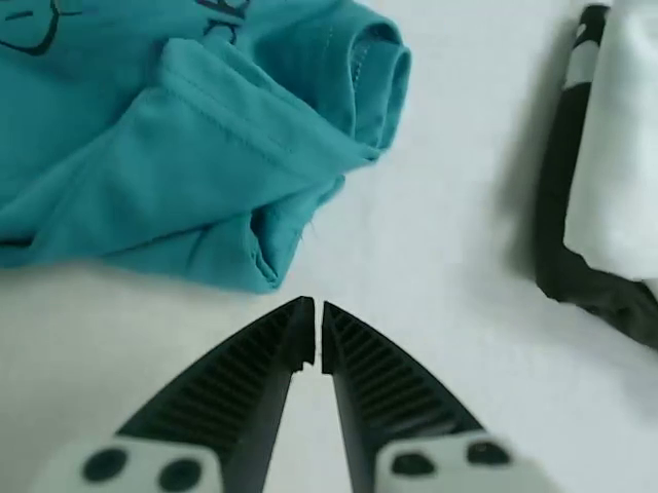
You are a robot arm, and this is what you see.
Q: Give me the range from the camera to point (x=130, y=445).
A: I'd say 7 cm.
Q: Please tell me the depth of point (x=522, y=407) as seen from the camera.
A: Around 21 cm.
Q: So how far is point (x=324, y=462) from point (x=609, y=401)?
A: They're about 13 cm apart.
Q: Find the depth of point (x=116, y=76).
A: Estimated at 18 cm.
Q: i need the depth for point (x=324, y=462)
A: I'd estimate 20 cm.
